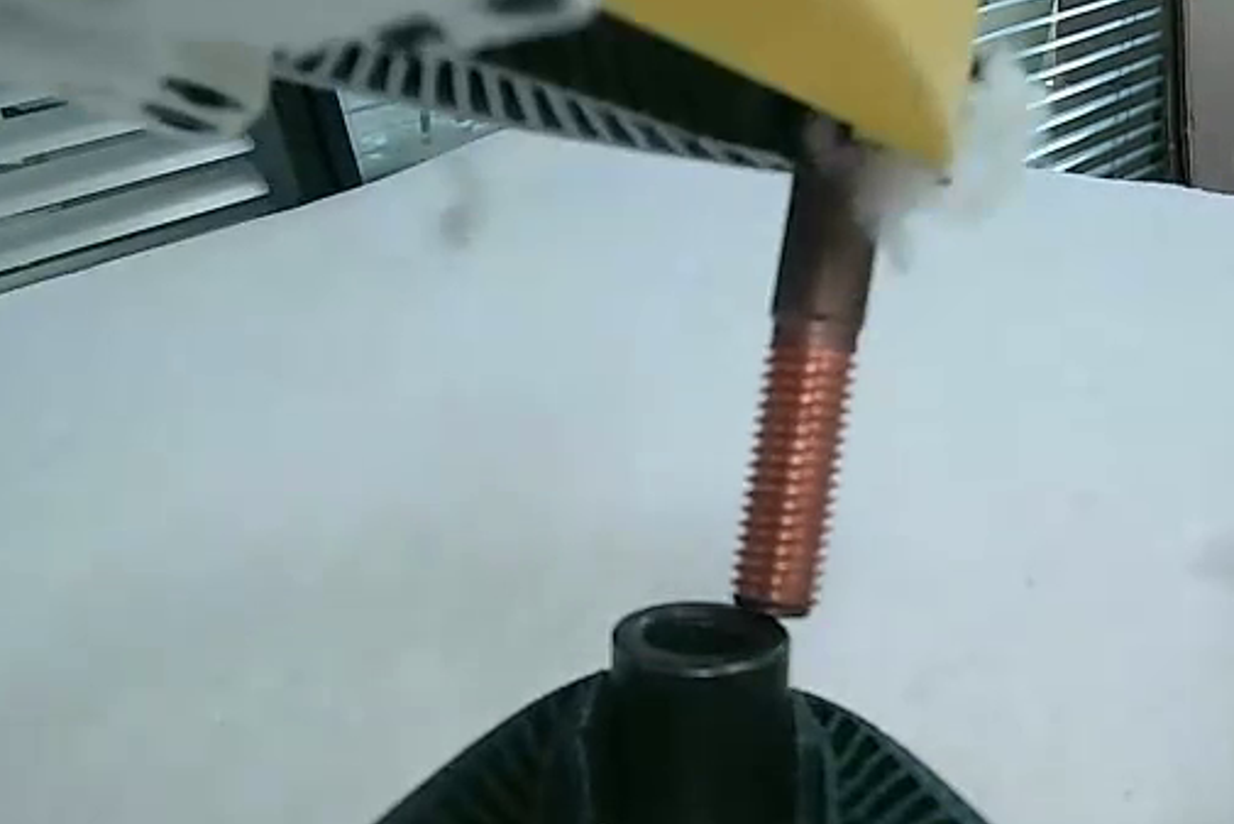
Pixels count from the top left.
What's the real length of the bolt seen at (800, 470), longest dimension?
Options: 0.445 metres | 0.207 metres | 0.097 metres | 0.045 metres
0.045 metres
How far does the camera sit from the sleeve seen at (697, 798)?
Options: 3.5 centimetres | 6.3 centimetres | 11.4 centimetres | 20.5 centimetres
11.4 centimetres
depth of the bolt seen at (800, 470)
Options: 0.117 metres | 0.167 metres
0.117 metres
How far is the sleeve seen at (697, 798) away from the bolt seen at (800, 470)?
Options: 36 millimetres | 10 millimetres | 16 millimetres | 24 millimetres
36 millimetres
